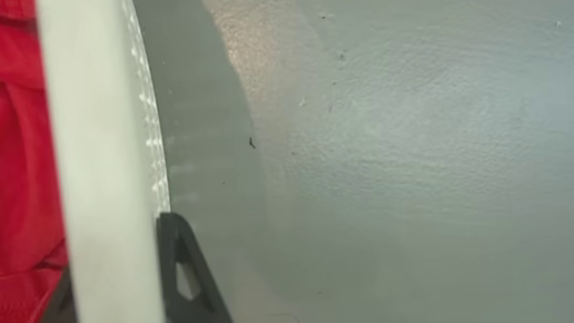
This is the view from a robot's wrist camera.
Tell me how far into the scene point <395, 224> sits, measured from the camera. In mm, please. Approx. 217 mm
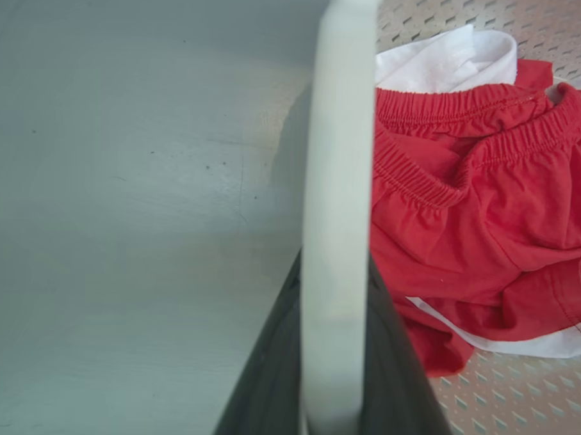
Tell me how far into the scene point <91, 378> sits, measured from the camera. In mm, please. Approx. 213 mm
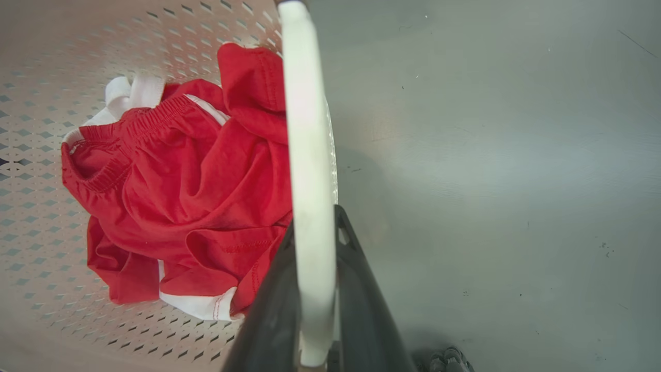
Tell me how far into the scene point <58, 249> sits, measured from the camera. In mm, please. Approx. 215 mm
